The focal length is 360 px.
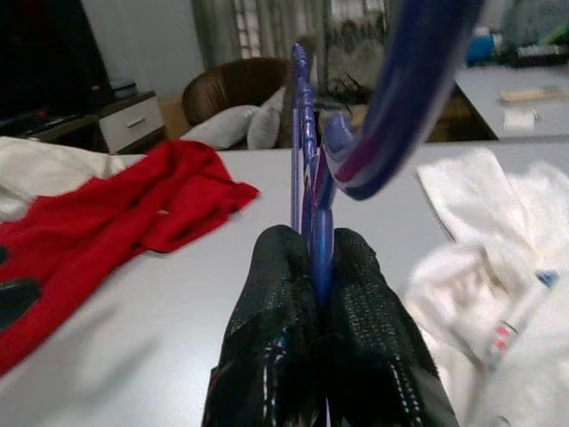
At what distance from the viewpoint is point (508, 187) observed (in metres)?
0.435

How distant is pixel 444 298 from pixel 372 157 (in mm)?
271

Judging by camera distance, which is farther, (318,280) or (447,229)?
(447,229)

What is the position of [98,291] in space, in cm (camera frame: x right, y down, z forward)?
(-20.9, 9.3, 40.7)

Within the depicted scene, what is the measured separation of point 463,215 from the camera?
1.328ft

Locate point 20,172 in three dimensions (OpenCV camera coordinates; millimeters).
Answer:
(-396, -57, 543)

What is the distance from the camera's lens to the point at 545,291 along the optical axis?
0.242 meters

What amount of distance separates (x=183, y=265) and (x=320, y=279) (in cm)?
37.6

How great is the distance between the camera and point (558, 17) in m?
1.016

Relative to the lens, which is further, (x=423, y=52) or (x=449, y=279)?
(x=449, y=279)

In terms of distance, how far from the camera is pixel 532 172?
1.528ft

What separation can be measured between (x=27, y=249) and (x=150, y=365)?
0.217 m

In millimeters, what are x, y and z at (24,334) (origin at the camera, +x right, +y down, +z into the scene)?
(-253, 122, 352)

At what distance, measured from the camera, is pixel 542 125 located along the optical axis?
631 mm

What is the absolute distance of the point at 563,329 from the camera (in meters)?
0.210

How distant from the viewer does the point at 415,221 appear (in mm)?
434

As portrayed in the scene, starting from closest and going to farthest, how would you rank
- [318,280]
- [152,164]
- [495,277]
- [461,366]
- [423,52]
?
[423,52]
[318,280]
[461,366]
[495,277]
[152,164]

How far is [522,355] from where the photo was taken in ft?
0.652

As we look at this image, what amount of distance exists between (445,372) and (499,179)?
1.019 ft

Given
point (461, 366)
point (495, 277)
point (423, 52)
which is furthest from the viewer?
point (495, 277)

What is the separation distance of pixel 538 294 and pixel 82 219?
474 millimetres

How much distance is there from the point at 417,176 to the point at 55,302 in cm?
48.4

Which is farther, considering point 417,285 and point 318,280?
point 417,285
